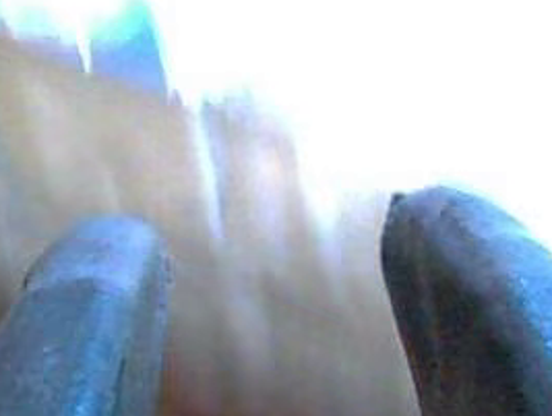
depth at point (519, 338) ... 6.5 cm
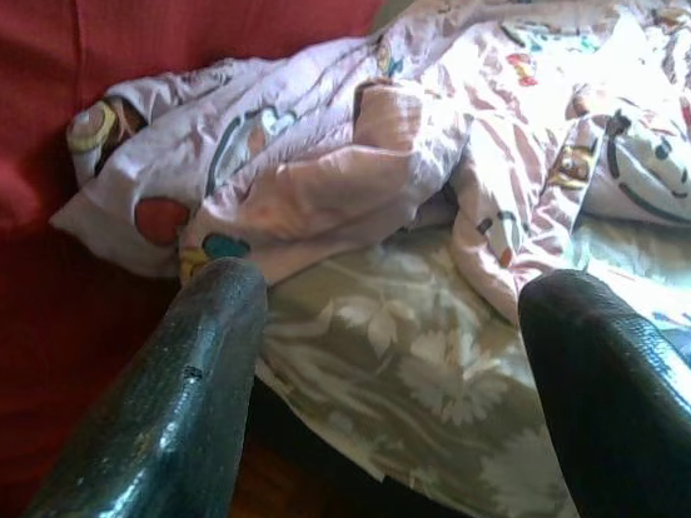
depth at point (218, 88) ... 62.6 cm
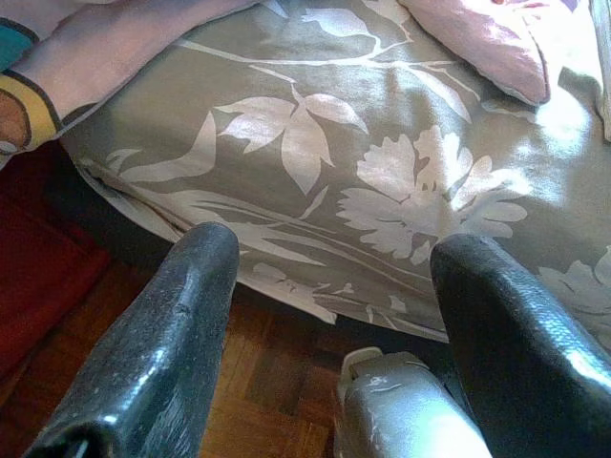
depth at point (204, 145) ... 23.0 cm
